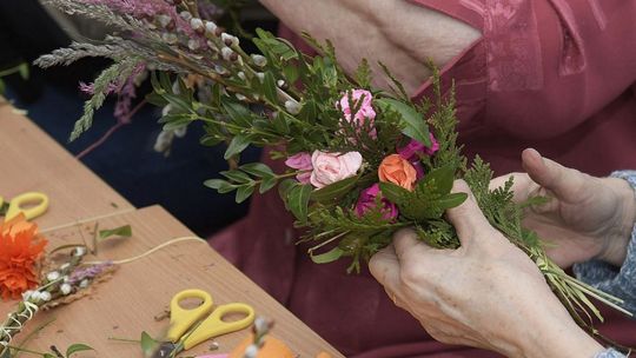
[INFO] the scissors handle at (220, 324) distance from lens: 1.18 metres.
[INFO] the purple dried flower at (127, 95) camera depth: 1.60 metres.
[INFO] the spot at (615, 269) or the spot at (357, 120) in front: The spot at (357, 120).
